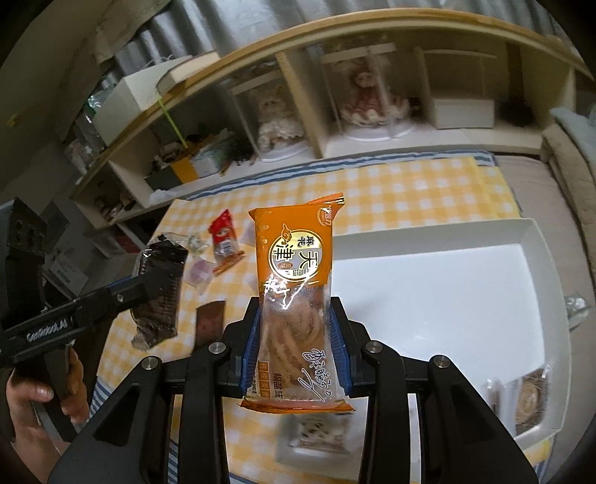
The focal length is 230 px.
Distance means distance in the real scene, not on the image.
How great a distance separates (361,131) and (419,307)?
39.7cm

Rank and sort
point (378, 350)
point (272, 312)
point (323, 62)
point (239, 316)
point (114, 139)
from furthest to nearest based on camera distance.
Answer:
1. point (114, 139)
2. point (323, 62)
3. point (239, 316)
4. point (272, 312)
5. point (378, 350)

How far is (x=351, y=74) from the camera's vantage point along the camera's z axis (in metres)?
0.41

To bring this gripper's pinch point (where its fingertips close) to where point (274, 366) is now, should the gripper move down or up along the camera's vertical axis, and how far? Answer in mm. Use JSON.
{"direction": "down", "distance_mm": 19}

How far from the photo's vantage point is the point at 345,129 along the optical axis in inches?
19.19

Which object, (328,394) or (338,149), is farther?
(338,149)

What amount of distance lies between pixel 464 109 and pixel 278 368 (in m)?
0.57

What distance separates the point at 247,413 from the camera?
21.8 centimetres

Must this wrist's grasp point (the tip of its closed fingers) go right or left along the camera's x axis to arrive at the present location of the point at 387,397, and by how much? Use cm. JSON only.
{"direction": "right", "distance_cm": 2.6}

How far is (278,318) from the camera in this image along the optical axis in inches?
3.95

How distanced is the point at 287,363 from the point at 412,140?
1.556 ft

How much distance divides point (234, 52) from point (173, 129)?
1.774 ft

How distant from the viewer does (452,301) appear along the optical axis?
21.1 cm

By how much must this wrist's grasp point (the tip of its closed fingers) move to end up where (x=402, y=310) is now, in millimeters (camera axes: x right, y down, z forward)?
(123, 39, 103)

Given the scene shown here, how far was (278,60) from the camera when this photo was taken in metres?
0.31

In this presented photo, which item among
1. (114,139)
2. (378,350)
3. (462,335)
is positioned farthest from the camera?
(114,139)

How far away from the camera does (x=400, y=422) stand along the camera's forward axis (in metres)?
0.04

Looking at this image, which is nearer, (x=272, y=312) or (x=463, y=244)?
(x=272, y=312)

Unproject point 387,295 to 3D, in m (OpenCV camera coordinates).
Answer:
(0.111, 0.061, 0.251)

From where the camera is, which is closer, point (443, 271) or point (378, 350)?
point (378, 350)

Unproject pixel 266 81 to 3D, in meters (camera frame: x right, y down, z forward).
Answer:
(-0.056, -0.343, 0.395)

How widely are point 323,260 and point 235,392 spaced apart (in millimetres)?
67

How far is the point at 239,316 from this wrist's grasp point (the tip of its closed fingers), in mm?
204

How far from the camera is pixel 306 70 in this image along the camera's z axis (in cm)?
38.0

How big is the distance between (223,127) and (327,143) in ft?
1.38

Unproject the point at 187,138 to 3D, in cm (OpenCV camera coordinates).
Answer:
(-35.9, -36.0, 66.8)

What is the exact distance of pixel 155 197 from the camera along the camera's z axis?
0.72 m
